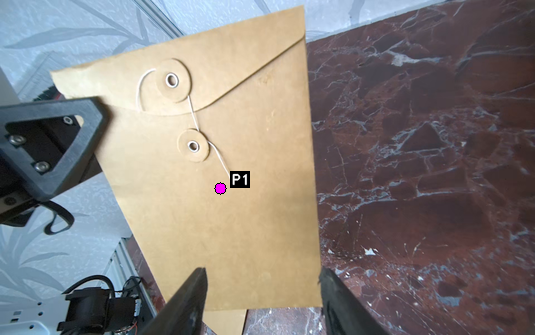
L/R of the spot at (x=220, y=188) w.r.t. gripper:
Left
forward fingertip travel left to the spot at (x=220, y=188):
63mm
